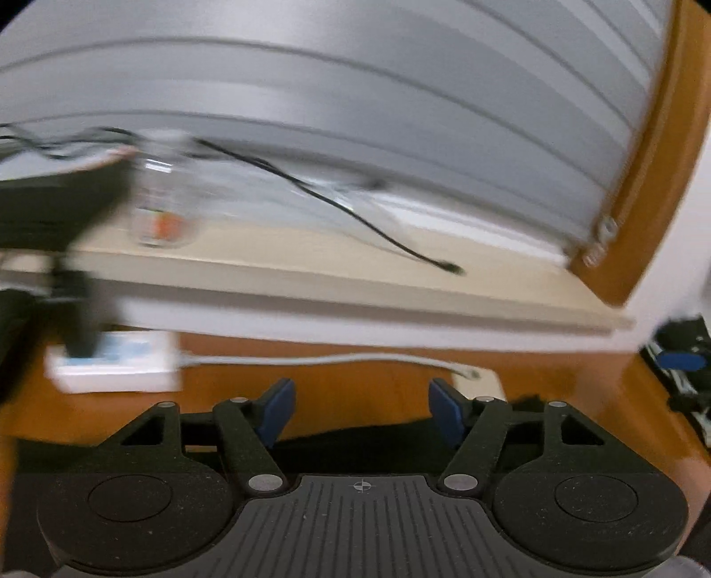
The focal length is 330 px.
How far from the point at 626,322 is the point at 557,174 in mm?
282

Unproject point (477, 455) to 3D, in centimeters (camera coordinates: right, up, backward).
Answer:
(2.6, -3.5, -6.7)

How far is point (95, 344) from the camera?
20.3 centimetres

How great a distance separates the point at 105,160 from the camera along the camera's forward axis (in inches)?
7.68

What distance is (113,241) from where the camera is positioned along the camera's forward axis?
0.660 ft

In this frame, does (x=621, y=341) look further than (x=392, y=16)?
Yes

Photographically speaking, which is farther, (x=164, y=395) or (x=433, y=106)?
(x=433, y=106)

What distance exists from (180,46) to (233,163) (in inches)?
5.08

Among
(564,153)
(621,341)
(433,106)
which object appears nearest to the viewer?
(433,106)

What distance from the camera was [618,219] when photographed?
15.37 inches

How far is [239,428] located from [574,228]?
0.506m

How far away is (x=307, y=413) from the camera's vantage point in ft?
0.888

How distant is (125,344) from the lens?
8.92 inches

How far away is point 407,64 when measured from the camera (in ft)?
0.838

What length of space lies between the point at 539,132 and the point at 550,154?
3.8 cm

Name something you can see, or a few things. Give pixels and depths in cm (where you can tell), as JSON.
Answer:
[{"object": "wooden desk", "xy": [356, 378], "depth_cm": 32.0}, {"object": "window sill", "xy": [311, 262]}, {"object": "white cable", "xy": [333, 358]}]

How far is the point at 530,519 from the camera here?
4.3 cm

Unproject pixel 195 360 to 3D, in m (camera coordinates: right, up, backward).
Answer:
(-0.148, -0.053, -0.267)
